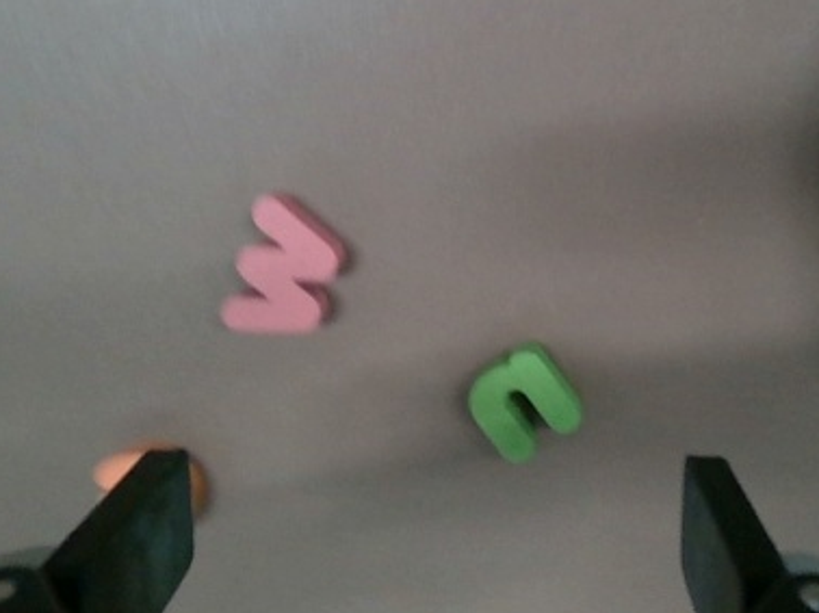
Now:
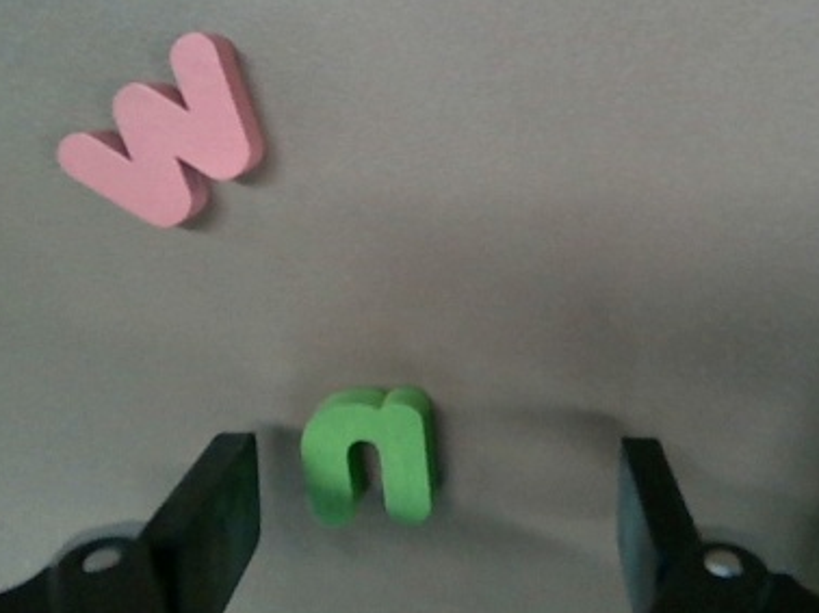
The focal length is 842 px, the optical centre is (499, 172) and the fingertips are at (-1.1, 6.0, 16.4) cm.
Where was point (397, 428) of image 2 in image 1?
[528, 374]
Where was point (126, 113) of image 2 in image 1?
[248, 271]
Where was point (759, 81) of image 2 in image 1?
[618, 18]
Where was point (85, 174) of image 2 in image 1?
[246, 324]
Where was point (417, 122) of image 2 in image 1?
[425, 172]
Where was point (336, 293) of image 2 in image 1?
[441, 309]
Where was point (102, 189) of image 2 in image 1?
[261, 328]
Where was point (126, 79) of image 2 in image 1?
[236, 250]
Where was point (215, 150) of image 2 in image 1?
[314, 264]
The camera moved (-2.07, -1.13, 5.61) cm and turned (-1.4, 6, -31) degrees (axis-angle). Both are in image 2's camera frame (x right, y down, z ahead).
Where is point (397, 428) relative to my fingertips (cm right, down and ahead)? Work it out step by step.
Match in image 1: (528, 374)
Lens distortion: small
With the camera's turn undone = (528, 374) rotated by (1.4, -6, 31) degrees = (341, 318)
Shift in y = 318 - 428 = -110 px
Pixels from centre = 318 - 172 = 146 px
Depth = (focal length * move down - pixels from centre * move ahead) / shift = (842 * (-1.13) - 146 * 5.61) / (-110) = (-951.46 - 819.06) / (-110) = -1770.52 / (-110) = 16.1 cm
Right of the camera = (x - centre x) * depth / focal length = (397 - 499) * 16.1 / 842 = -2.0 cm
Down from the camera = (y - centre y) * depth / focal length = (428 - 172) * 16.1 / 842 = 4.9 cm
From the fingertips = (right, down, depth) - fingertips = (-2.0, 4.9, 16.1) - (-1.1, 6.0, 16.4) = (-0.9, -1.1, -0.3) cm
Between the fingers? maybe
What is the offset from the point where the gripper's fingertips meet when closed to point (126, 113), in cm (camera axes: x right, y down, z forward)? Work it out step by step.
Match in image 1: (248, 271)
Lens distortion: small
With the camera's turn undone = (248, 271) rotated by (1.4, -6, 31) degrees = (142, 82)
Shift in y = 82 - 113 = -31 px
Pixels from centre = 82 - 172 = -90 px
Depth = (focal length * move down - pixels from centre * move ahead) / shift = (842 * (-1.13) - (-90) * 5.61) / (-31) = (-951.46 - (-504.9)) / (-31) = -446.56 / (-31) = 14.4 cm
Right of the camera = (x - centre x) * depth / focal length = (126 - 499) * 14.4 / 842 = -6.4 cm
Down from the camera = (y - centre y) * depth / focal length = (113 - 172) * 14.4 / 842 = -1.0 cm
From the fingertips = (right, down, depth) - fingertips = (-6.4, -1.0, 14.4) - (-1.1, 6.0, 16.4) = (-5.3, -7.0, -2.0) cm
Between the fingers? no
